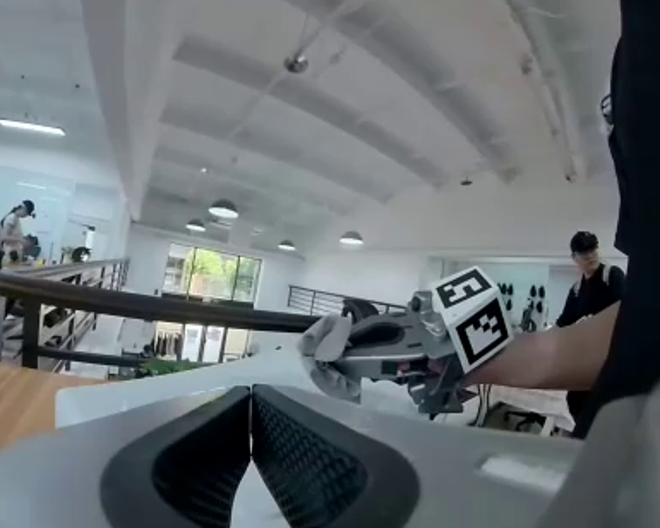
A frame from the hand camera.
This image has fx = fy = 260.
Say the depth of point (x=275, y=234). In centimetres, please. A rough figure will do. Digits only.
584
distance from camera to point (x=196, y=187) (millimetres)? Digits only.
5250
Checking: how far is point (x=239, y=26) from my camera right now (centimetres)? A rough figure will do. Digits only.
213
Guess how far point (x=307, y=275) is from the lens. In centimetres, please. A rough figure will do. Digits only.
627
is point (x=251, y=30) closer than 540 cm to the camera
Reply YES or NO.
YES
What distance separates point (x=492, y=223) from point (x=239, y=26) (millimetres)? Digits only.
5394
